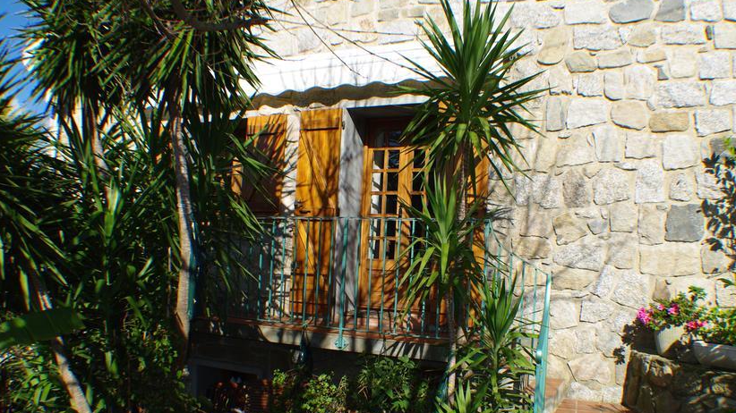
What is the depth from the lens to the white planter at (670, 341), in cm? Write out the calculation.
Edges: (654, 334), (683, 334)
Real span parallel to the image plane ≈ 23.9 cm
Apparent span = 683 - 654 = 29 px
Focal length ≈ 550 px
Distance = focal length × real span / apparent span = 550 × 23.9 / 29 = 453.3 cm
